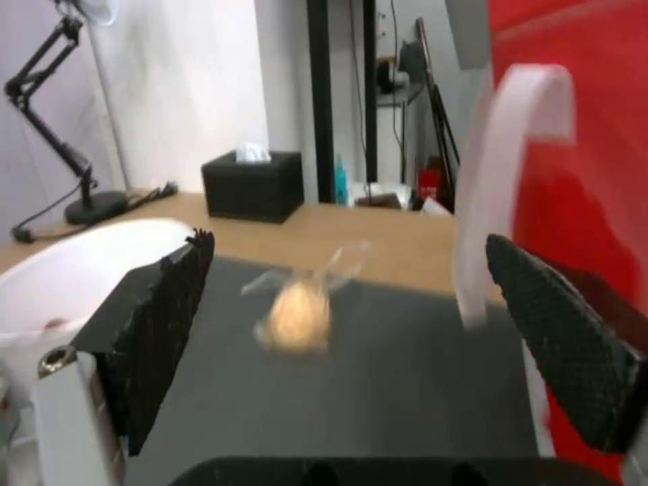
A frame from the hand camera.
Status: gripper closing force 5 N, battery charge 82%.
Looking at this photo, what's the depth of the surface at column 246, row 252? Roughly is fine. -> 62 cm
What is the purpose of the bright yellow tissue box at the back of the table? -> The tissue box is black rather than bright yellow, and it holds tissues for use.
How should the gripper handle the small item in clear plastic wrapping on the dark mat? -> The gripper should close gently around the wrapped item to avoid crushing it or tearing the plastic.
Looking at this photo, what's the depth of the surface at column 351, row 137? Roughly is fine. -> 121 cm
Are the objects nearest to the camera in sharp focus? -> No, several of the nearby objects, such as the white strap on the red item, appear blurred.
Given the surface at column 56, row 204 and the spot at column 299, row 315, return the one farther from the camera. -> the surface at column 56, row 204
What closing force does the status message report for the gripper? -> The status message reports a gripper closing force of 5 N.
